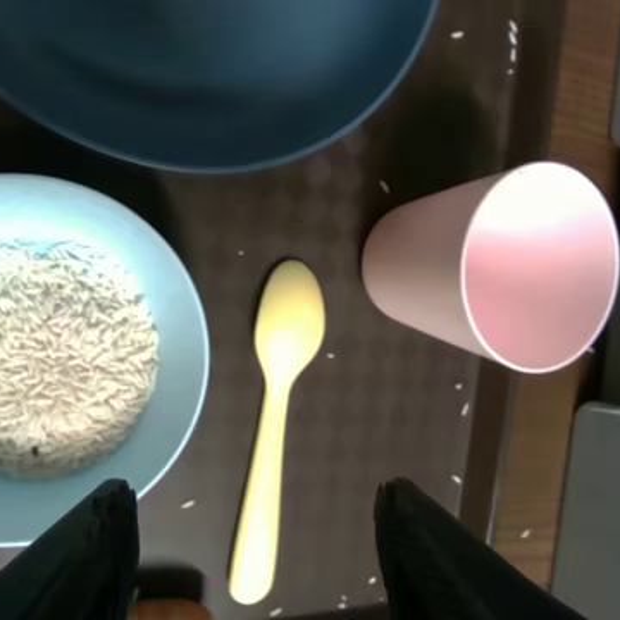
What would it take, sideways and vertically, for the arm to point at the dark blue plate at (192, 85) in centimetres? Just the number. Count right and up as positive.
(-2.4, 5.5)
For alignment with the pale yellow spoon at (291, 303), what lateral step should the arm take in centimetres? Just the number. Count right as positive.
1.8
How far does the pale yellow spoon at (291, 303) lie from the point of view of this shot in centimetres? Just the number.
25.1
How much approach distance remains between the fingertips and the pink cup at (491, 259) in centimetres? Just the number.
17.1
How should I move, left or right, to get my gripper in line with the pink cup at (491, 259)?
right
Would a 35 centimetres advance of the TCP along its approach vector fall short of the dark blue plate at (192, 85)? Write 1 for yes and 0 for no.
0
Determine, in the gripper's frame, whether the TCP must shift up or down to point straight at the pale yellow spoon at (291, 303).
down
